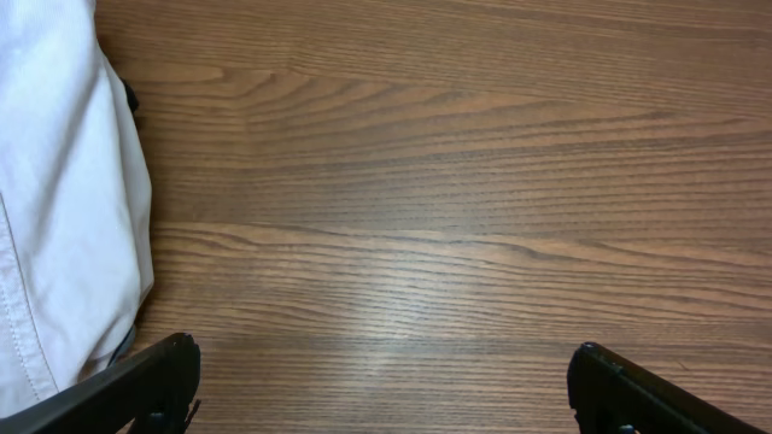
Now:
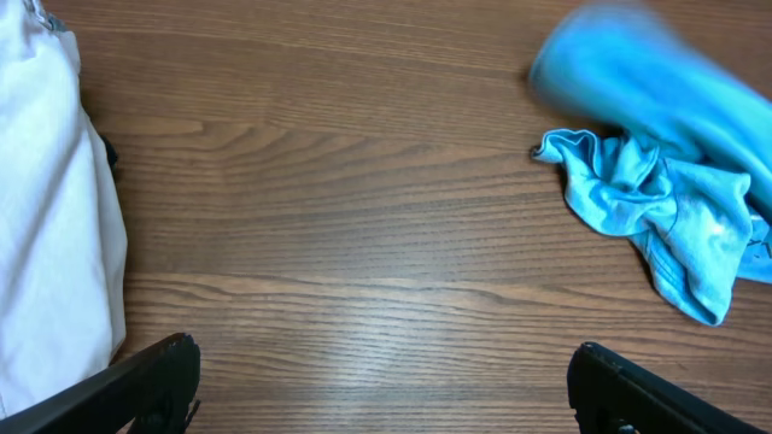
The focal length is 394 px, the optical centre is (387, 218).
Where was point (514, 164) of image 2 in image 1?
[551, 113]
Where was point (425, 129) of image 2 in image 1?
[455, 75]
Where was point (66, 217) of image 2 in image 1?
[89, 158]
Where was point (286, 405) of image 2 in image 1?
[314, 354]
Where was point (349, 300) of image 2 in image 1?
[376, 252]
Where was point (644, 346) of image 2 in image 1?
[686, 305]
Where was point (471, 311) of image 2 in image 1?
[502, 265]
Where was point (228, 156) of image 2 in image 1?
[250, 103]
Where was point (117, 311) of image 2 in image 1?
[144, 256]
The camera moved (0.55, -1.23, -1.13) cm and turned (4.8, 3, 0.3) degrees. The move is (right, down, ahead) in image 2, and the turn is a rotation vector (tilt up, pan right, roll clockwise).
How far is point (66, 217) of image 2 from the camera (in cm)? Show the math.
Match in image 1: (89, 158)
Lens distortion: small
Corrected for the turn = (89, 158) rotated by (-4.8, -3, -0.3) degrees = (58, 191)
Shift in y = 191 − 217 = -26 px
Pixels from centre = 191 − 218 = -27 px
Depth = (focal length × move down − pixels from centre × move ahead) / shift = (394 × (-1.23) − (-27) × (-1.13)) / (-26) = (-484.62 − 30.51) / (-26) = -515.13 / (-26) = 19.8 cm
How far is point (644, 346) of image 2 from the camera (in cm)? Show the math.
Match in image 1: (686, 305)
Lens distortion: small
Corrected for the turn = (686, 305) rotated by (-4.8, -3, -0.3) degrees = (661, 335)
Shift in x = 661 − 644 = 17 px
Pixels from centre = 661 − 387 = 274 px
Depth = (focal length × move right − pixels from centre × move ahead) / shift = (394 × 0.55 − 274 × (-1.13)) / 17 = (216.7 − (-309.62)) / 17 = 526.32 / 17 = 31.0 cm
